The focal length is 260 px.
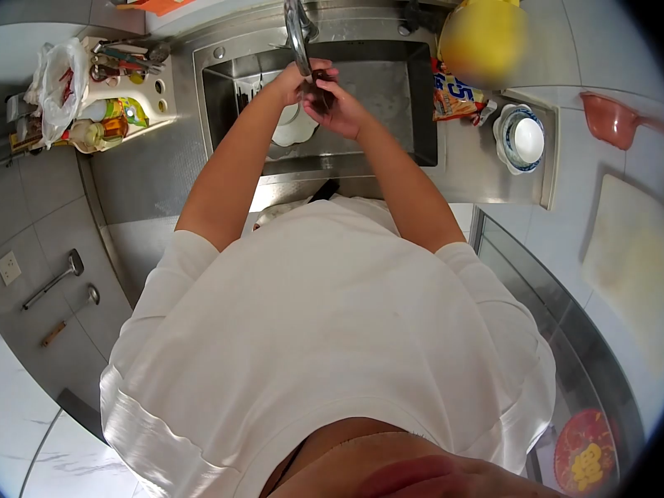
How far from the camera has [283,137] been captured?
73.1cm

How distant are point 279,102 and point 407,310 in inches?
15.28

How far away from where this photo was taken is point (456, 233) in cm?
38.9

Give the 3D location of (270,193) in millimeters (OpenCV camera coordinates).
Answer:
(-180, -163, 727)

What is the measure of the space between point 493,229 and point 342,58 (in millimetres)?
1262

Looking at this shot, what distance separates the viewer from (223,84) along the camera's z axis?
666mm

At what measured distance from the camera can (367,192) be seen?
0.700 metres

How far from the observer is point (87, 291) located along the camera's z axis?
2.014ft

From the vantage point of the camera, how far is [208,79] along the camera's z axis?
56.1 centimetres

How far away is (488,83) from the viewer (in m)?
0.409

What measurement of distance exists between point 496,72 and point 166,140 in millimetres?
915

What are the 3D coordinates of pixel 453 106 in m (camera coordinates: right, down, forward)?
(0.314, -0.349, 0.516)

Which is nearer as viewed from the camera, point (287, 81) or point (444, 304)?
point (444, 304)

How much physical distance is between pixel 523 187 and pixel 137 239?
57.52 inches

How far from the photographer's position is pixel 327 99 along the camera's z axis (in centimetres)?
43.3

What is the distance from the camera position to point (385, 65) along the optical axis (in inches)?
26.98

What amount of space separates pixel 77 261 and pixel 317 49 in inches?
50.85

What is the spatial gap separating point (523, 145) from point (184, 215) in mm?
821

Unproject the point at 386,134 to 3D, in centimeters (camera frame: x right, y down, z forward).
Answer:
(10.4, -20.8, 43.2)
